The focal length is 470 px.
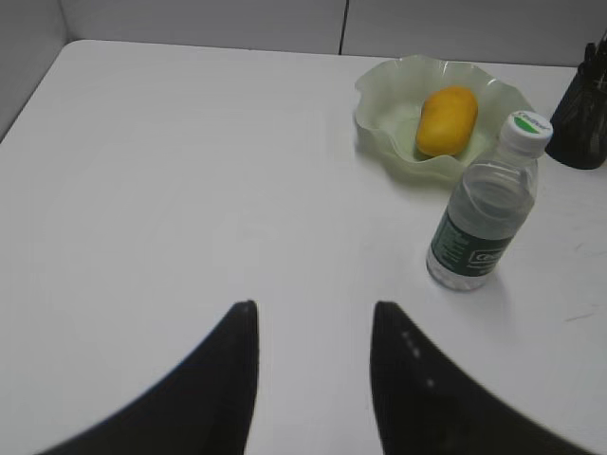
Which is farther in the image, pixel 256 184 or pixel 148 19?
pixel 148 19

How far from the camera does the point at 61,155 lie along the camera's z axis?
50.8 cm

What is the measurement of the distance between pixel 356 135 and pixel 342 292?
231 mm

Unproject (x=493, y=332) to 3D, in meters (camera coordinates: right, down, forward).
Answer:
(0.162, 0.104, 0.401)

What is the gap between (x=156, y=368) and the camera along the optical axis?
35.7cm

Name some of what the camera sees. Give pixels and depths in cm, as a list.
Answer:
- plate (379, 95): 58.4 cm

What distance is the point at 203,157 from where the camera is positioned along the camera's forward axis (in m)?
0.52

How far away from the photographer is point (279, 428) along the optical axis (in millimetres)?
334

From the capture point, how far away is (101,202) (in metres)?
0.47

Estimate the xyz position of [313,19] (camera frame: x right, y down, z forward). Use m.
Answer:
(0.014, -0.273, 0.668)

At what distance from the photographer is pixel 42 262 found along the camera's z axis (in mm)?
415

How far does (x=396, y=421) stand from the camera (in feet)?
0.30

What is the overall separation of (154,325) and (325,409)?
152 mm

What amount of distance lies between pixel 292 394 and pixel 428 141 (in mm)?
313

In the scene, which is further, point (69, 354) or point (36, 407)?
point (69, 354)

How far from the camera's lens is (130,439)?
6.4 centimetres

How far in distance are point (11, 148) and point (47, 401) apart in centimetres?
30.1

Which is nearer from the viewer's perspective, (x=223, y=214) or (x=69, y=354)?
(x=69, y=354)
